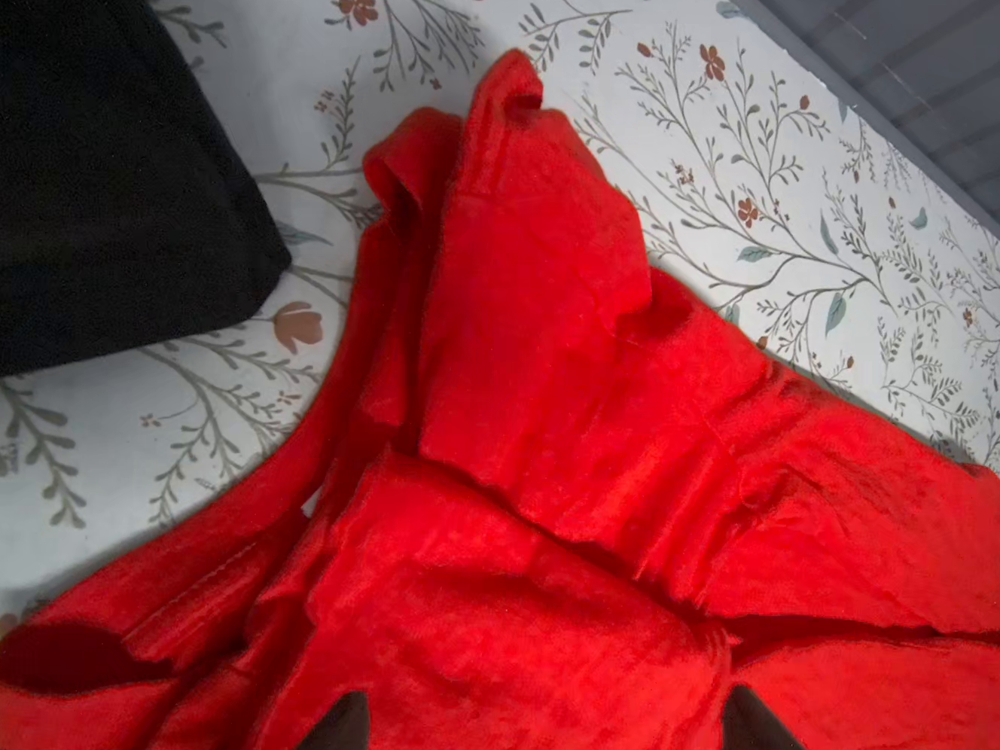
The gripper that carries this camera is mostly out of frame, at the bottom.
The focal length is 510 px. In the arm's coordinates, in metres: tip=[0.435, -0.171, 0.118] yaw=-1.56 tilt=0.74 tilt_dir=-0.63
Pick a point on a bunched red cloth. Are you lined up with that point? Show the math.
Bunched red cloth: pixel (563, 485)
Spot straight below the gripper: (416, 621)
Offset right in the picture: about 0.060 m
Offset up in the picture: about 0.041 m
Picture right, in the arm's axes = (cos(yaw), sin(yaw)) = (cos(-1.56), sin(-1.56)) = (0.011, -1.000)
Picture up, in the arm's axes = (-sin(yaw), cos(yaw)) = (1.000, 0.011)
Move = offset right * picture right + offset up * picture up = 0.060 * (0.011, -1.000) + 0.041 * (1.000, 0.011) = (0.042, -0.060) m
New position = tip + move = (0.435, -0.171) + (0.042, -0.060) = (0.477, -0.231) m
Distance to move = sqrt(0.042^2 + (-0.060)^2) = 0.073 m
Lined up (within 0.02 m)? 0.073 >= 0.02, so no
